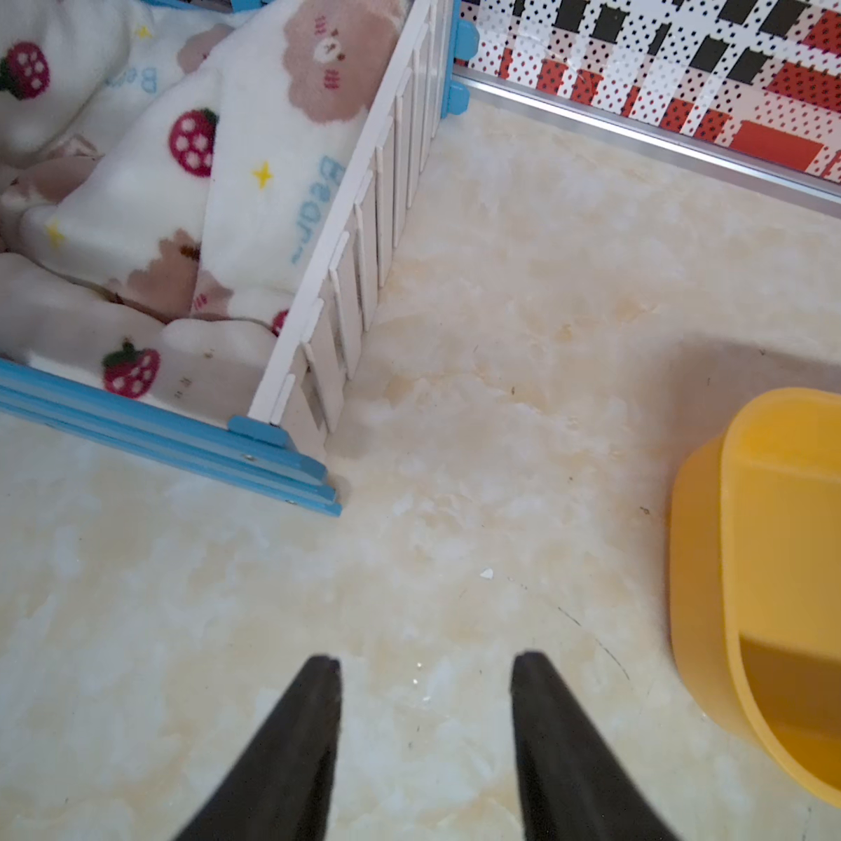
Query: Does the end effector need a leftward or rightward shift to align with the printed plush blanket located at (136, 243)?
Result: To grasp the printed plush blanket located at (136, 243), the jaws have to slide left.
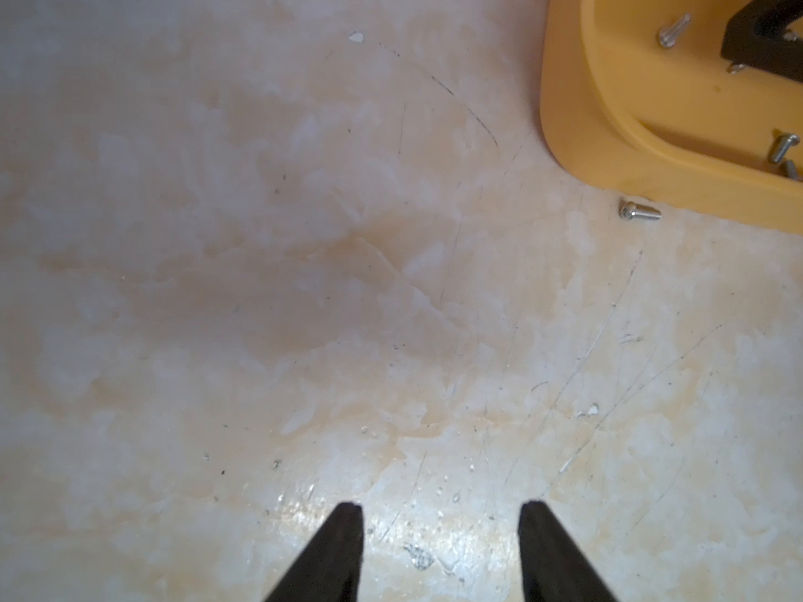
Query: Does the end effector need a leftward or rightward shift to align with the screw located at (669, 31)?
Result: To grasp the screw located at (669, 31), the jaws have to slide right.
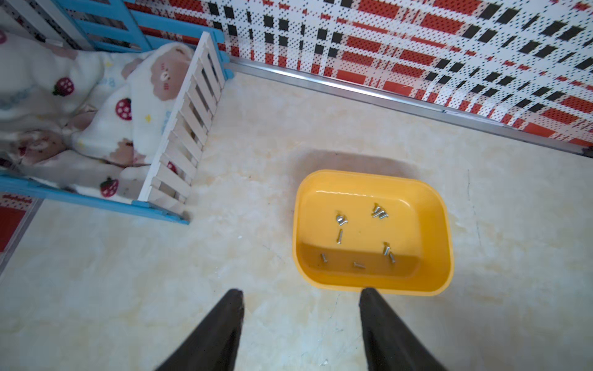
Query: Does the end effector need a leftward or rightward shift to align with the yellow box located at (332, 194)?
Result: To grasp the yellow box located at (332, 194), the jaws have to slide right.
